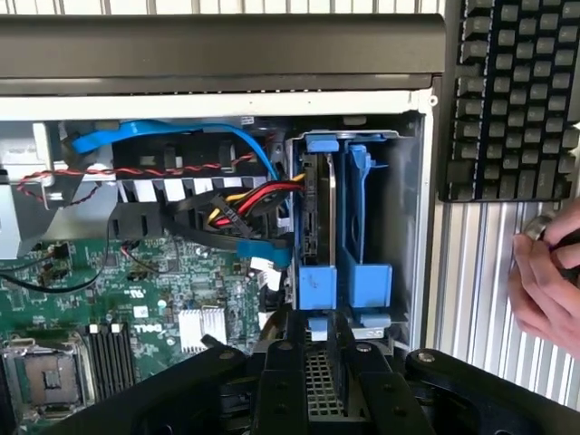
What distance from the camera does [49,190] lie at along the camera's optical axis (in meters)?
0.186

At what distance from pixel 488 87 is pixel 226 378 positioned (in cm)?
33.7

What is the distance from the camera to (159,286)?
0.350 m

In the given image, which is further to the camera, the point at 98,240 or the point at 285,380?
the point at 98,240

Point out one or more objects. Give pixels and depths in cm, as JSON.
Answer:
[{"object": "keyboard", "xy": [513, 100], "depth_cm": 31.7}]

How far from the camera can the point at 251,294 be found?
1.174ft

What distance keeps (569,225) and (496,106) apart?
0.434 ft

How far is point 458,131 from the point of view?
0.325 meters

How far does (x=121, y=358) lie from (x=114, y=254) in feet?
0.363

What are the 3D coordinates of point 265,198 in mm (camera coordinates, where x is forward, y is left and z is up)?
(170, 11, 11)

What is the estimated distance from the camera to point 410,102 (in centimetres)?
17.8

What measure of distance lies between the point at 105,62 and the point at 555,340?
44.3cm

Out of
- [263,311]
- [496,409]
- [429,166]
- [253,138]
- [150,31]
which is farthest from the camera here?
[263,311]

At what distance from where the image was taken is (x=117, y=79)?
0.551ft

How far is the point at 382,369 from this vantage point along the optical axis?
0.095 meters

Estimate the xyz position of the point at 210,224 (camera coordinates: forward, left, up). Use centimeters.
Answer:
(17.0, 3.8, -0.1)

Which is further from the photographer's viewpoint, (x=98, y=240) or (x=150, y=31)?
(x=98, y=240)

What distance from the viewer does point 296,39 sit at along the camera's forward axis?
16.8 cm
